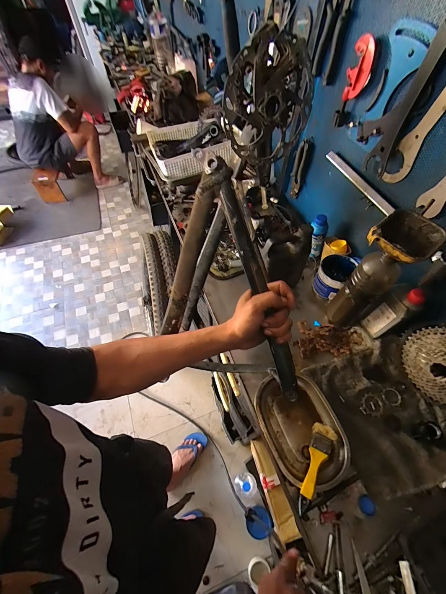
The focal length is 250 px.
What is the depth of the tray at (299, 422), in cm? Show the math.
Edges: (272, 375), (330, 489)
Real size ≈ 27.1 cm
Size in the image = √((330 - 272)² + (489 - 375)²) = 128 px
Distance = focal length × real size / size in the image = 250 × 27.1 / 128 = 52.9 cm
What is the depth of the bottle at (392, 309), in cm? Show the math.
Edges: (364, 330), (421, 289)
Real size ≈ 16.8 cm
Size in the image = √((421 - 364)² + (330 - 289)²) = 70 px
Distance = focal length × real size / size in the image = 250 × 16.8 / 70 = 60.0 cm
